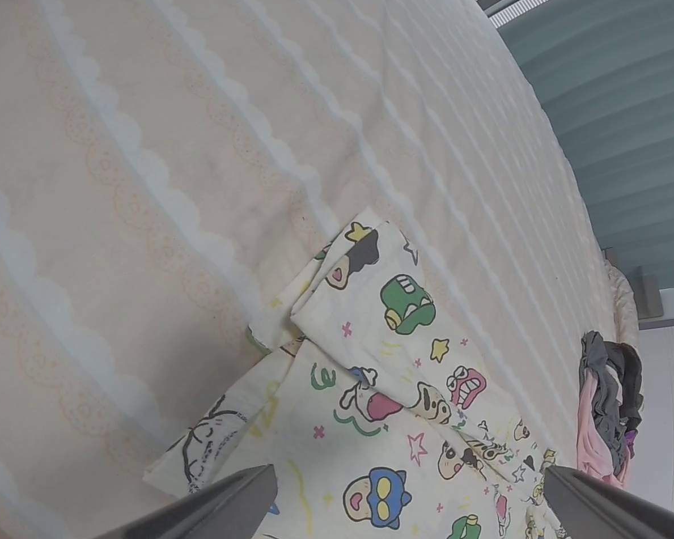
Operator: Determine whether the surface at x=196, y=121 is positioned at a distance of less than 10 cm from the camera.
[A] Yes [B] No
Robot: B
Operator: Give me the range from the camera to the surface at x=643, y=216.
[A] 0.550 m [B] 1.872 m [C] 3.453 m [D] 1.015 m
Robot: D
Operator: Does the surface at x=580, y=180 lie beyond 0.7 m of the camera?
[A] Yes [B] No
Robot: A
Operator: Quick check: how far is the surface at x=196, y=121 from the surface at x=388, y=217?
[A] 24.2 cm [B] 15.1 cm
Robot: B
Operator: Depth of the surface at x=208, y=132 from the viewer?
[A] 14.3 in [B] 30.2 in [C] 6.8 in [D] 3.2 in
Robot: C
